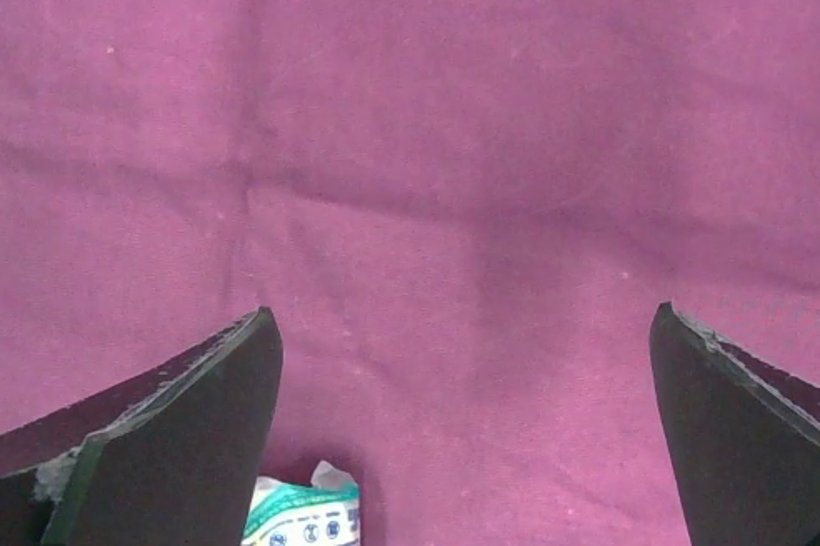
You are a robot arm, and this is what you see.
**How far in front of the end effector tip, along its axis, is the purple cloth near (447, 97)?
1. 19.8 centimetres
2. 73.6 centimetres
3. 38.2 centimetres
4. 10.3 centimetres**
4

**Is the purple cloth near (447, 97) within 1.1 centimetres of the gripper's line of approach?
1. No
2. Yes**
1

